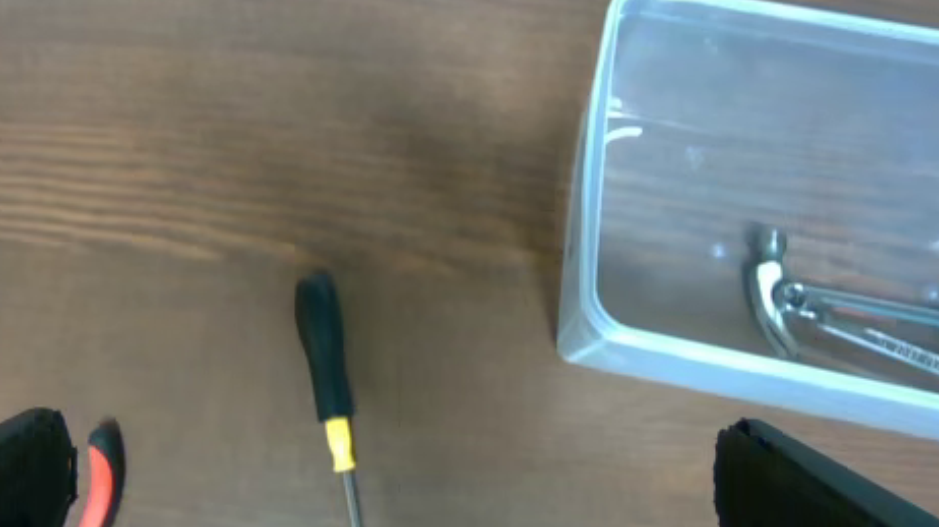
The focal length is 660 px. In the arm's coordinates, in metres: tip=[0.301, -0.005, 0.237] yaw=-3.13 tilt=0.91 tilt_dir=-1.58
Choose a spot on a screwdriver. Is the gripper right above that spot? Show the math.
Screwdriver: at (318, 312)
Spot straight below the gripper: (381, 511)
Error right in the picture ≈ -0.034 m
Error up in the picture ≈ 0.095 m
Picture right, in the arm's axes = (cos(yaw), sin(yaw)) = (cos(-3.13), sin(-3.13)) = (-1.000, -0.012)
Picture up, in the arm's axes = (-sin(yaw), cos(yaw)) = (0.012, -1.000)
Move = error right * picture right + error up * picture up = -0.034 * (-1.000, -0.012) + 0.095 * (0.012, -1.000) = (0.035, -0.095) m
Goal = tip + move = (0.301, -0.005) + (0.035, -0.095) = (0.336, -0.100) m
Distance to move = sqrt(0.035^2 + (-0.095)^2) = 0.101 m
Lined up (within 0.02 m)? 0.101 >= 0.02, so no
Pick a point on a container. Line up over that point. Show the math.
Container: at (824, 133)
Spot straight below the gripper: (381, 511)
Error right in the picture ≈ 0.268 m
Error up in the picture ≈ 0.212 m
Picture right, in the arm's axes = (cos(yaw), sin(yaw)) = (cos(-3.13), sin(-3.13)) = (-1.000, -0.012)
Picture up, in the arm's axes = (-sin(yaw), cos(yaw)) = (0.012, -1.000)
Move = error right * picture right + error up * picture up = 0.268 * (-1.000, -0.012) + 0.212 * (0.012, -1.000) = (-0.265, -0.215) m
Goal = tip + move = (0.301, -0.005) + (-0.265, -0.215) = (0.036, -0.220) m
Distance to move = sqrt((-0.265)^2 + (-0.215)^2) = 0.341 m
Lined up already (within 0.02 m)? 0.341 >= 0.02, so no
